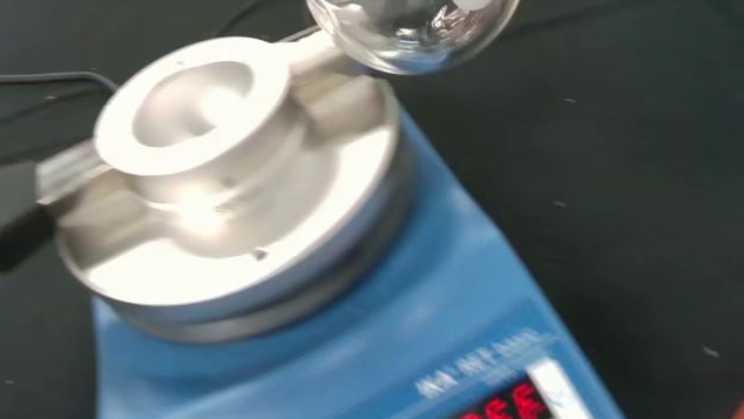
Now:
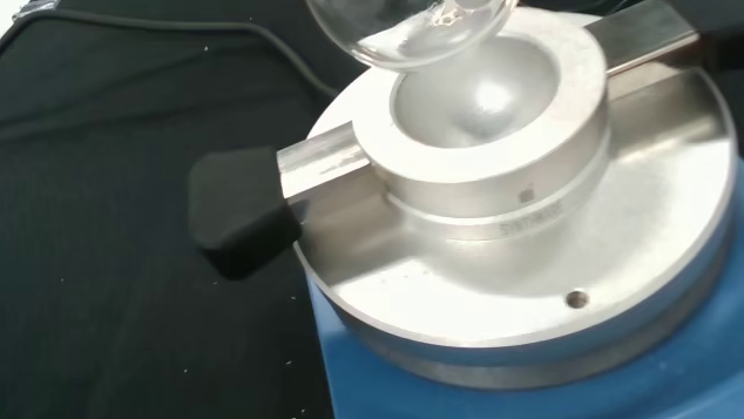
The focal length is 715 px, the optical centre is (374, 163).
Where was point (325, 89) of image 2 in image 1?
hidden
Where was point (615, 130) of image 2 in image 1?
[312, 130]
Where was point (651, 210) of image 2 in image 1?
[329, 185]
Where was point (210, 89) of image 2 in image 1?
[50, 133]
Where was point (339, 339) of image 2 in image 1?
[115, 325]
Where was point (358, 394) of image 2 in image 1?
[118, 363]
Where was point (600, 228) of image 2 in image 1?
[291, 202]
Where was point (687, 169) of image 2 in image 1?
[359, 153]
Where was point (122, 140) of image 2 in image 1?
out of view
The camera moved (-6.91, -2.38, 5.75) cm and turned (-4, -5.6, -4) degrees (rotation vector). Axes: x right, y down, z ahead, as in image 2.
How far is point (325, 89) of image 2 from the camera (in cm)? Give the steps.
Same point in image 1: hidden, so can't triangulate
Depth: about 44.3 cm
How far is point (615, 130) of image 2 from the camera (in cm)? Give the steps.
Same point in image 1: (312, 130)
Lens distortion: small
Without the rotation = (312, 130) rotated by (4, 5.6, 4) degrees = (386, 78)
Disparity in x = 386 - 615 = -229 px
Pixels from centre = 386 - 374 = 12 px
Depth = (focal length * move right - pixels from centre * move ahead) / disparity = (715 * (-6.91) - 12 * 5.75) / (-229) = (-4940.65 - 69) / (-229) = -5009.65 / (-229) = 21.9 cm
